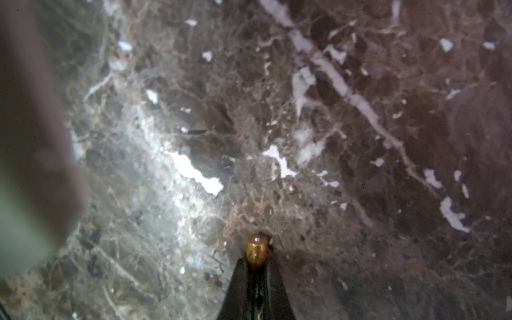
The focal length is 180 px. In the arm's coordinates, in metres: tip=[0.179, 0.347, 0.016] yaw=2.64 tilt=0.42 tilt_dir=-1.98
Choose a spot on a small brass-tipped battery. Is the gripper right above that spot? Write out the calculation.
Small brass-tipped battery: pixel (257, 247)
Where the gripper would land: (252, 264)
Gap right in the picture ≈ 0.003 m
Gap up in the picture ≈ 0.012 m
Picture right, in the arm's axes = (cos(yaw), sin(yaw)) = (cos(2.64), sin(2.64)) = (-0.877, 0.481)
Picture up, in the arm's axes = (-sin(yaw), cos(yaw)) = (-0.481, -0.877)
Move = gap right * picture right + gap up * picture up = 0.003 * (-0.877, 0.481) + 0.012 * (-0.481, -0.877) = (-0.008, -0.009) m
New position = tip + move = (0.179, 0.347) + (-0.008, -0.009) = (0.171, 0.338) m
Length of the move = sqrt((-0.008)^2 + (-0.009)^2) = 0.012 m
Lined up (within 0.02 m)? 0.012 < 0.02, so yes
